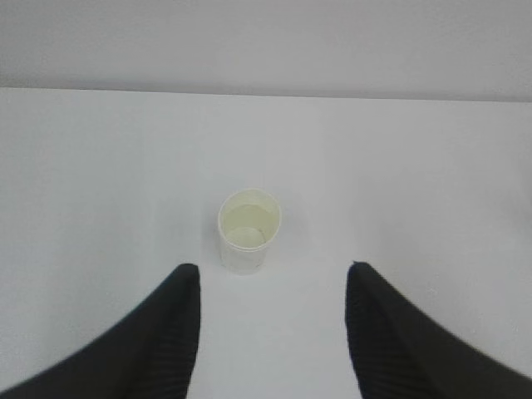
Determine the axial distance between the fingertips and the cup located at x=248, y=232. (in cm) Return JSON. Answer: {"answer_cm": 34.1}
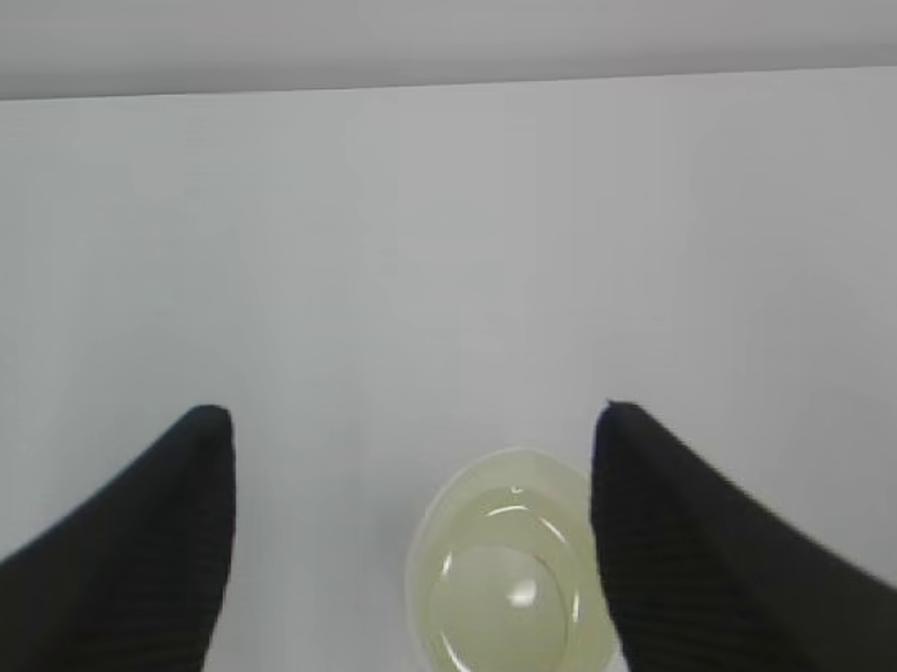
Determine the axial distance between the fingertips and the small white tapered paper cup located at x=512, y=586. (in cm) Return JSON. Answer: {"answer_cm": 14.4}
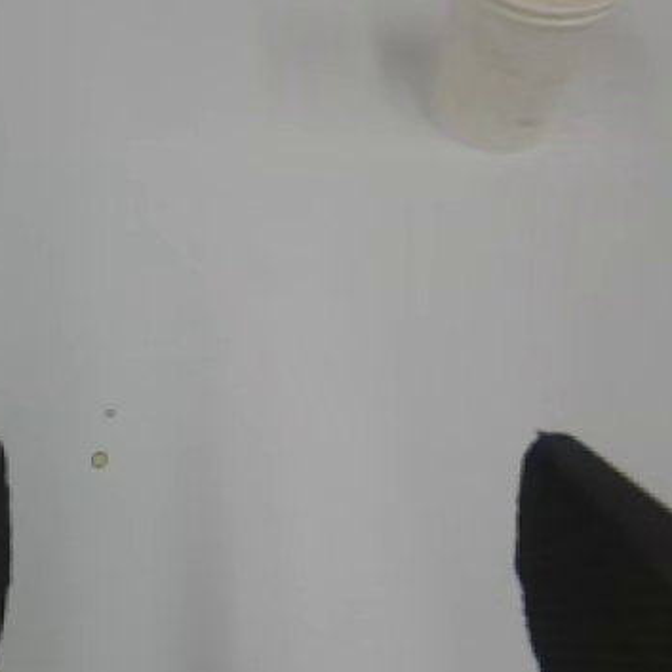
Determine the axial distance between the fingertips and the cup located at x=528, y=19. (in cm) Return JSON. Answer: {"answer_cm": 26.6}
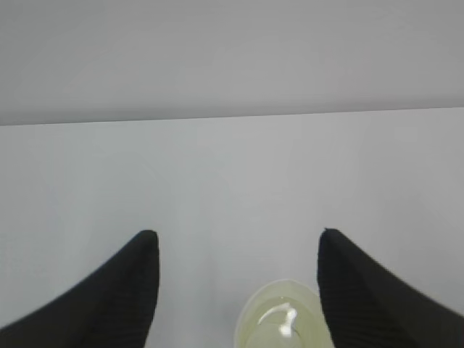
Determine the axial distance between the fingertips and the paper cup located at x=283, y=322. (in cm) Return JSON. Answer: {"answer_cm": 13.0}
